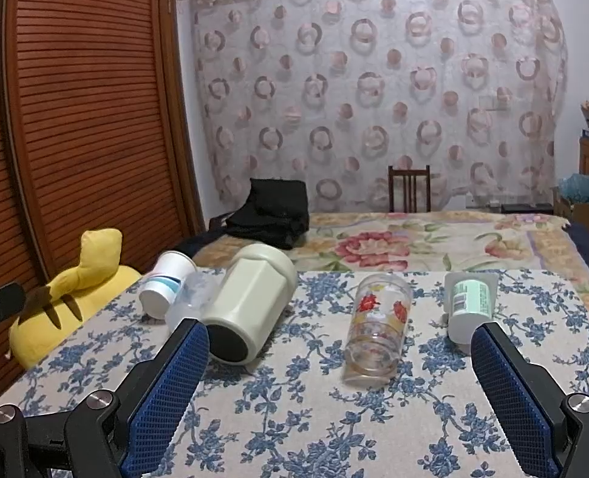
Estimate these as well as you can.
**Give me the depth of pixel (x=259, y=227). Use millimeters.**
1382mm.

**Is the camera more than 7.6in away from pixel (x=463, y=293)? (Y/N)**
Y.

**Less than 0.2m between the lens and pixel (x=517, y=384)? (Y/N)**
Y.

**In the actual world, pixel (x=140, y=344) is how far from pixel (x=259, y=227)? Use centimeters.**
96.5cm.

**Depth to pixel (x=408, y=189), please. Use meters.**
2.136m.

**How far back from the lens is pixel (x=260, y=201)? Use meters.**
1.472m.

